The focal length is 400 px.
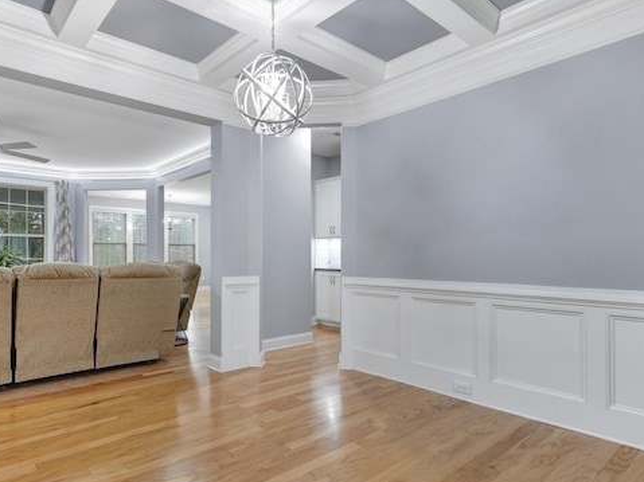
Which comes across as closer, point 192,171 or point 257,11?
point 257,11

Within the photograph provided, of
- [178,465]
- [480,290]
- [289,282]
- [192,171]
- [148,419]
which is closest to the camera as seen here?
[178,465]

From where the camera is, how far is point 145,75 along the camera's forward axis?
313 centimetres

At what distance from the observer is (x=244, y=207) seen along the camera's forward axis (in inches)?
151

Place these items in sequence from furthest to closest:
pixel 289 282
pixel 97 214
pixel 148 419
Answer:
1. pixel 97 214
2. pixel 289 282
3. pixel 148 419

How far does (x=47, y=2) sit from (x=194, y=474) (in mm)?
2952

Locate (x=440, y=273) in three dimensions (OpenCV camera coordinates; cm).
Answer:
(93, 26, 330)

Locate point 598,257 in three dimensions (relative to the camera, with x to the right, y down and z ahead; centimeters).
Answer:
(167, 10, 260)

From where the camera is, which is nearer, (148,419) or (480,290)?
(148,419)

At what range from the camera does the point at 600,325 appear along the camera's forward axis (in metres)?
2.57

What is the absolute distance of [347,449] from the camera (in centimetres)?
220

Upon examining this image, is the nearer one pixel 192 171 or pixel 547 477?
pixel 547 477

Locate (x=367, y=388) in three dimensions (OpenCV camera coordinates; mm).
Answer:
(358, 1203, 3249)

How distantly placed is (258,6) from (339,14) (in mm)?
553

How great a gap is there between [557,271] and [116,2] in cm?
327

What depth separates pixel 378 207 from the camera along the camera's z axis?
3732mm

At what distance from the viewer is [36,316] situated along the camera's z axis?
10.0 ft

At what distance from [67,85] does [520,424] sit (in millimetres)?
3925

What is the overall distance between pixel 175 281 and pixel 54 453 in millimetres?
2026

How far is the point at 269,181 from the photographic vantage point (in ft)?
15.1

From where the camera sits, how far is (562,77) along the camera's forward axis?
2768 millimetres

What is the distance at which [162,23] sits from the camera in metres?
2.69

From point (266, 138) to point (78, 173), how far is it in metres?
4.82
